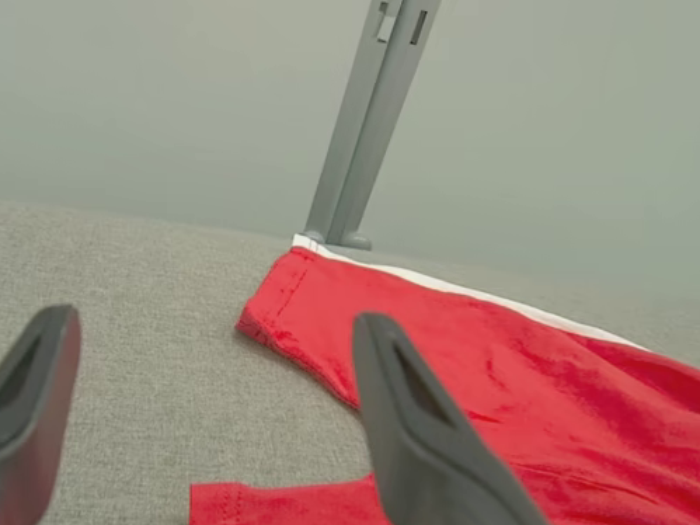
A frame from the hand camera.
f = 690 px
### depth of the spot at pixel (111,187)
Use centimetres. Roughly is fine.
Around 66 cm.

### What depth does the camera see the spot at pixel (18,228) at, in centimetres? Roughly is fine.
I'd say 36 cm.

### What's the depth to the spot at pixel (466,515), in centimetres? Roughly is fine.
Around 8 cm.

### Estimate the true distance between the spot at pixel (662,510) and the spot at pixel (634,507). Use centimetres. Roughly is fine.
I get 1 cm.

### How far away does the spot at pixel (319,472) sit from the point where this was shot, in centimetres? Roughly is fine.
The spot at pixel (319,472) sits about 27 cm away.

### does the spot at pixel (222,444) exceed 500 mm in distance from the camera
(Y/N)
N

